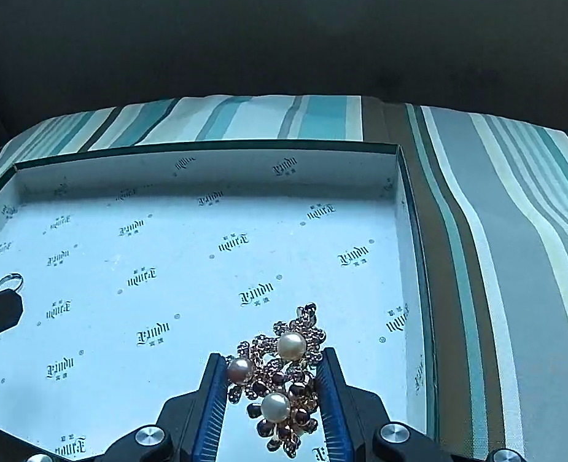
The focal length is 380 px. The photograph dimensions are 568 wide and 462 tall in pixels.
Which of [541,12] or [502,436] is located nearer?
[502,436]

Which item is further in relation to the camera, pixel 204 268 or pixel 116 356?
pixel 204 268

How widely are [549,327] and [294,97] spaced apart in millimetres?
350

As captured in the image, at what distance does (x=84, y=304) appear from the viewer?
7.94 inches

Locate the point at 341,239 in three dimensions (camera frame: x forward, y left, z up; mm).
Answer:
(224, -35, -5)

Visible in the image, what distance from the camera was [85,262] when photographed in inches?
8.94

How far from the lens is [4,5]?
0.510 meters

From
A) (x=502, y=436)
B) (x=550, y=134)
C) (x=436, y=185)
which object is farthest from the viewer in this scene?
(x=550, y=134)

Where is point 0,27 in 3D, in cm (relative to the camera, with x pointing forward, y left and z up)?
(54.6, 59.6, 46.3)

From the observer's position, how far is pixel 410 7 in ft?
1.645

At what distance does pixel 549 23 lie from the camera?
1.476 feet

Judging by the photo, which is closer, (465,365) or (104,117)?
(465,365)

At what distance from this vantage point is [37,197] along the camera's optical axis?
0.292 metres

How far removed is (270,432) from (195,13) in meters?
0.642

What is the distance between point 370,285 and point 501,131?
0.284m

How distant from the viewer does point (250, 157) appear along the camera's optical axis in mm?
254

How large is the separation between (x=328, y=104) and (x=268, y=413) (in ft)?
1.163

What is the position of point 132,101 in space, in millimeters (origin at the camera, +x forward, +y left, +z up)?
(682, 300, 267)

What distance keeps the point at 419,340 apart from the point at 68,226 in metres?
0.256

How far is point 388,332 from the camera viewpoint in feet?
0.578

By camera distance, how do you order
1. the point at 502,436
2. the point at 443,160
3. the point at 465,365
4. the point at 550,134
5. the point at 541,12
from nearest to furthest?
the point at 502,436 < the point at 465,365 < the point at 443,160 < the point at 550,134 < the point at 541,12

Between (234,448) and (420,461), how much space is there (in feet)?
0.335

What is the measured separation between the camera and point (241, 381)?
0.113 m
